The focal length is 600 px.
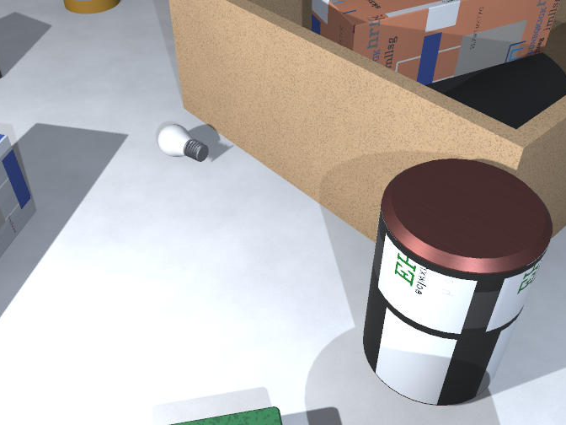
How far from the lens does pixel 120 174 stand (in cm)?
45.9

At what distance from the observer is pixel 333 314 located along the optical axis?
0.36 m

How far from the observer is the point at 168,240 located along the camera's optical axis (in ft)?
1.33

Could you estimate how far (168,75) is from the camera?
56.8 cm

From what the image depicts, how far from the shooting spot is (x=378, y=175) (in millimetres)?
368

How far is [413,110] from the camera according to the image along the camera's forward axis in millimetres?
320

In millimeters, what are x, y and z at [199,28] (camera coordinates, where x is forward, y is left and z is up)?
(446, 62, 137)

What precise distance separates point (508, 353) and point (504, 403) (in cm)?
3.2

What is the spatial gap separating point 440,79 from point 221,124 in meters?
0.19

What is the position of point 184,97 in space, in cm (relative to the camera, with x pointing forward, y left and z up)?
(51.6, 8.5, 9.9)

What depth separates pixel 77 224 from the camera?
16.46 inches

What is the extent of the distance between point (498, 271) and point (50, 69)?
486 millimetres

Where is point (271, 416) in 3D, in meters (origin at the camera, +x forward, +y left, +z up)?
(0.284, 0.005, -0.096)

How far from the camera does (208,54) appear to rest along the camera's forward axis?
453 mm

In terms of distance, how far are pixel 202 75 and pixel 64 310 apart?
213mm

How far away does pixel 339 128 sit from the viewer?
0.38 m
